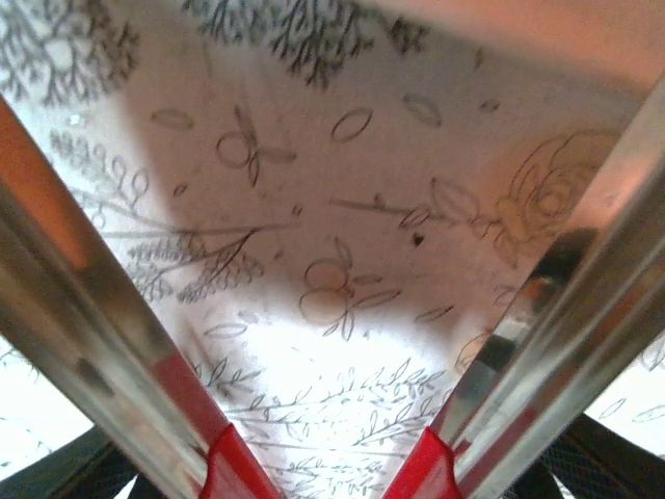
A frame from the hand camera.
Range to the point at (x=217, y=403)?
98 millimeters from the camera.
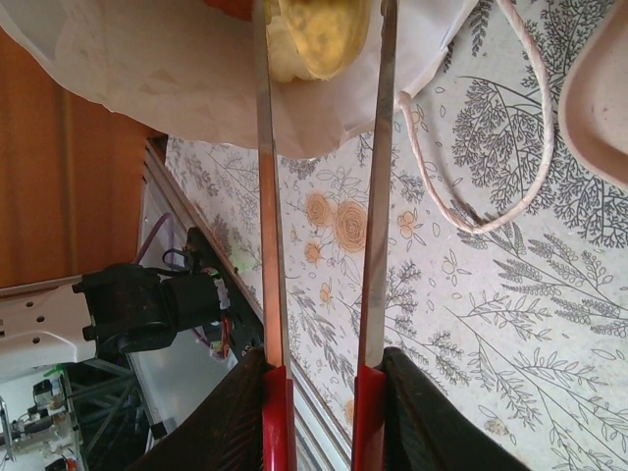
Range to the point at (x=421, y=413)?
61 millimeters from the camera.
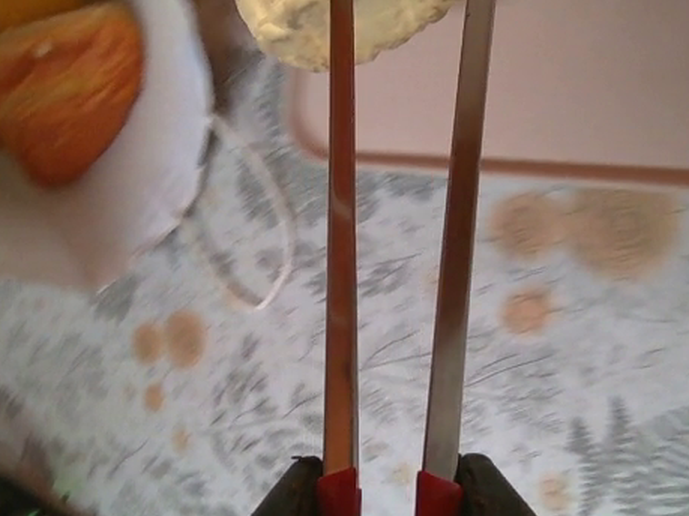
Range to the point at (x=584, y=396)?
240 millimeters from the camera.
